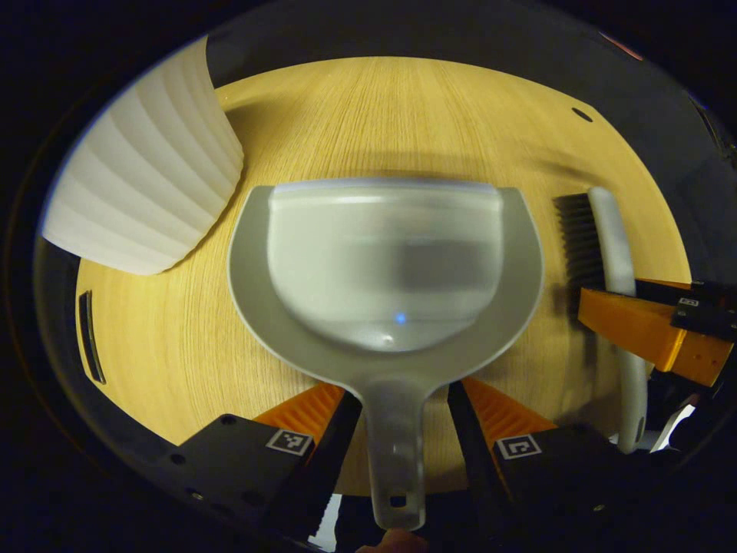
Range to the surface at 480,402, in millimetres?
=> 96 mm
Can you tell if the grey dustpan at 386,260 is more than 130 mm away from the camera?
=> yes
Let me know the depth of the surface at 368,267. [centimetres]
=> 16.0 cm
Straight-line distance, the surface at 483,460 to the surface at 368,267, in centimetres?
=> 13.7 cm
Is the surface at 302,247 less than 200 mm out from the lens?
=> yes
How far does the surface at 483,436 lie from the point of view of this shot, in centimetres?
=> 7.1 cm
